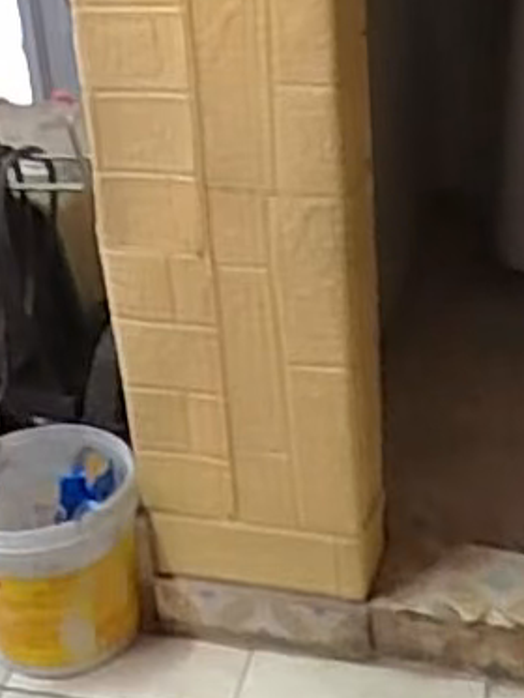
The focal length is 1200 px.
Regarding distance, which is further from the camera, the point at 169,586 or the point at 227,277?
the point at 169,586

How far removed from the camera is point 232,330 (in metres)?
1.131

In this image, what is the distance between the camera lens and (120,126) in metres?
1.055

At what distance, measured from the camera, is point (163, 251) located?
1.105 metres

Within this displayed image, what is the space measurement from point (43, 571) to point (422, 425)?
0.516 m

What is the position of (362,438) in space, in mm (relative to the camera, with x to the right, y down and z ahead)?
(96, 85, 1170)

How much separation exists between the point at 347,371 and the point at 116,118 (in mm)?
315

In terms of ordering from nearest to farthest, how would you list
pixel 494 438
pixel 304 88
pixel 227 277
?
pixel 304 88 → pixel 227 277 → pixel 494 438

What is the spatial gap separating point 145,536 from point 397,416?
1.215 feet

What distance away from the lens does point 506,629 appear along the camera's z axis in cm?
121.6

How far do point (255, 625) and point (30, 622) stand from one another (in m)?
0.234

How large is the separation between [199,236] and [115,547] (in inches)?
13.86

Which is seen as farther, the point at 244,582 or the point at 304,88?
the point at 244,582

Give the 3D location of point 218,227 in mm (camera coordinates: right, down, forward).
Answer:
(-40, -110, 1078)

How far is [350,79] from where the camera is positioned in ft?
3.250

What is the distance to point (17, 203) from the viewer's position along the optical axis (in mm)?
1251

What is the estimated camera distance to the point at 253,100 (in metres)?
1.009

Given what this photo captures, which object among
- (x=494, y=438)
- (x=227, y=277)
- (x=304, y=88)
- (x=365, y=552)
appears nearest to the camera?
(x=304, y=88)

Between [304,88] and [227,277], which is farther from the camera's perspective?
[227,277]

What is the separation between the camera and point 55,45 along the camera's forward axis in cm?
183.9

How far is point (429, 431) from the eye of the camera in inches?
58.55

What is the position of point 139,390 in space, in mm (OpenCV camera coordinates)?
(-121, 40, 1193)

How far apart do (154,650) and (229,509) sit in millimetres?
198
